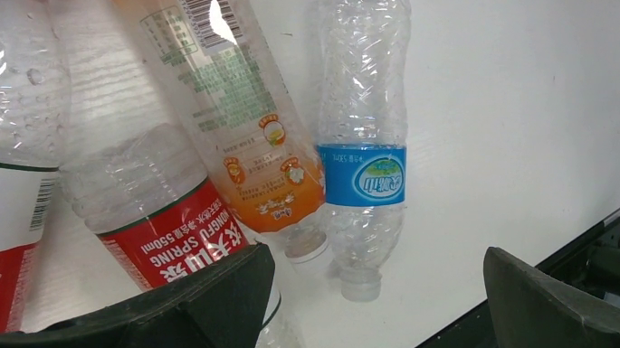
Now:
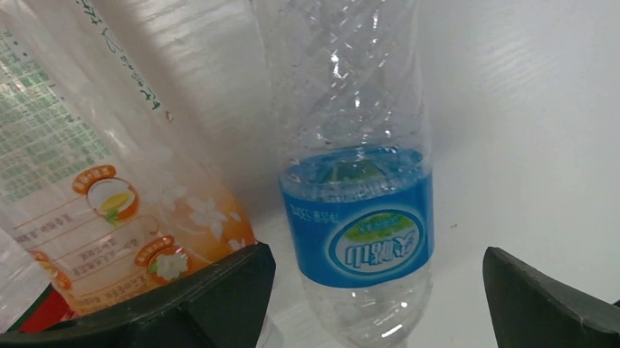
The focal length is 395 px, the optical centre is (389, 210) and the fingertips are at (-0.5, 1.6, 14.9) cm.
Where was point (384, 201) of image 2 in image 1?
[388, 152]
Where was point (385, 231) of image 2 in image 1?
[387, 171]
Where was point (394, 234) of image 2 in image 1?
[391, 174]
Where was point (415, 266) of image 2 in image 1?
[398, 198]
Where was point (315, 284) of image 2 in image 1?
[340, 207]
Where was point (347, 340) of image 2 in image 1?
[347, 251]
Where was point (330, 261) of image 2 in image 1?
[355, 188]
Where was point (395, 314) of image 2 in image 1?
[378, 235]
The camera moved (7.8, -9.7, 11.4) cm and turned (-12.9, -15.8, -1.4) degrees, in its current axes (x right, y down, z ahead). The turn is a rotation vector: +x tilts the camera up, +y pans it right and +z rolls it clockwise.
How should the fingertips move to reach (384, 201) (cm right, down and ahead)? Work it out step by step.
Match in image 1: (388, 152)
Lens distortion: small
With the camera's turn undone = (388, 152) rotated by (12.9, 15.8, 1.4) degrees = (506, 53)
Parallax in y = 53 - 201 = -148 px
Pixels from centre = 53 - 210 = -157 px
Depth = (focal length * move down - pixels from centre * move ahead) / parallax = (395 * (-9.7) - (-157) * 11.4) / (-148) = (-3831.5 - (-1789.8)) / (-148) = -2041.7 / (-148) = 13.8 cm
Right of the camera = (x - centre x) * depth / focal length = (384 - 389) * 13.8 / 395 = -0.2 cm
Down from the camera = (y - centre y) * depth / focal length = (201 - 210) * 13.8 / 395 = -0.3 cm
Offset = (right, down, depth) - fingertips = (-0.2, -0.3, 13.8) - (-0.5, 1.6, 14.9) = (0.3, -1.9, -1.1) cm
Between the fingers? no
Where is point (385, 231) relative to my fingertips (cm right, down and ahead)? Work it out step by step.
Match in image 1: (387, 171)
Lens distortion: small
With the camera's turn undone = (387, 171) rotated by (12.9, 15.8, 1.4) degrees = (504, 75)
Parallax in y = 75 - 231 = -156 px
Pixels from centre = 75 - 210 = -135 px
Depth = (focal length * move down - pixels from centre * move ahead) / parallax = (395 * (-9.7) - (-135) * 11.4) / (-156) = (-3831.5 - (-1539)) / (-156) = -2292.5 / (-156) = 14.7 cm
Right of the camera = (x - centre x) * depth / focal length = (385 - 389) * 14.7 / 395 = -0.1 cm
Down from the camera = (y - centre y) * depth / focal length = (231 - 210) * 14.7 / 395 = 0.8 cm
Offset = (right, down, depth) - fingertips = (-0.1, 0.8, 14.7) - (-0.5, 1.6, 14.9) = (0.4, -0.8, -0.2) cm
Between the fingers? maybe
